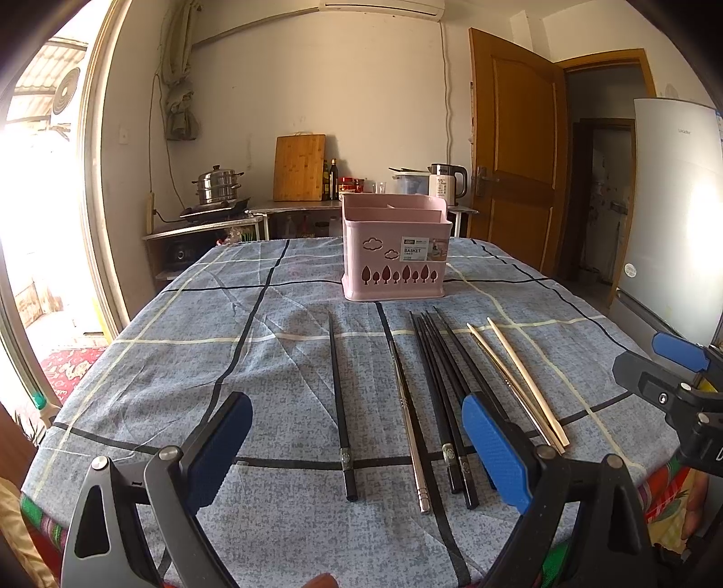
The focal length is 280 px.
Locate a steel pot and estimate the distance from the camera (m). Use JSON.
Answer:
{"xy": [218, 184], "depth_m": 1.266}

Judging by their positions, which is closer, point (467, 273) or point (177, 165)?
point (467, 273)

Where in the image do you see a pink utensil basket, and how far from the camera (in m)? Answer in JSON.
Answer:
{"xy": [394, 247], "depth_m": 0.359}

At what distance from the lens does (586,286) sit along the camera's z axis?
2480 millimetres

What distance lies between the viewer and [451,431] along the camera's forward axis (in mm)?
189

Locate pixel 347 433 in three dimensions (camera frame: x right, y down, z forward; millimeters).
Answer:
(-8, 85, 189)

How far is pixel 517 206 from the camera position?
1.439 meters

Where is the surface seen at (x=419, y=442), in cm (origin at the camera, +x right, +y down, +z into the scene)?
(4.4, 9.0, 18.3)

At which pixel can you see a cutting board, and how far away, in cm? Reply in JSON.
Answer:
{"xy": [299, 168], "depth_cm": 152.0}

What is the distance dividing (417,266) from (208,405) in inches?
12.18

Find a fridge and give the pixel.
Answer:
(673,217)

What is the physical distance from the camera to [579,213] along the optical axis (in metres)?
2.268

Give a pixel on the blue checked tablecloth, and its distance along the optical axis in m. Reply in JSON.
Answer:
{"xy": [181, 353], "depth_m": 0.267}

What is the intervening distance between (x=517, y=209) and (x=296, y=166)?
140.6cm

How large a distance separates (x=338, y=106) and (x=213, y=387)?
183.4 cm

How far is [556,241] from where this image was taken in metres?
1.570

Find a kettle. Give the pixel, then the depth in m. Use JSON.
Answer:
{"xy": [448, 181], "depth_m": 1.262}

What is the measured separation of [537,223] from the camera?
1502mm

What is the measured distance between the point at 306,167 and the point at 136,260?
1.148 m

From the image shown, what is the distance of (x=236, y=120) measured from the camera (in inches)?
53.40

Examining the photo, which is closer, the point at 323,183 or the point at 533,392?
the point at 533,392

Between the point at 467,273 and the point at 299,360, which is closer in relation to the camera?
the point at 299,360

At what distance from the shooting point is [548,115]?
44.21 inches
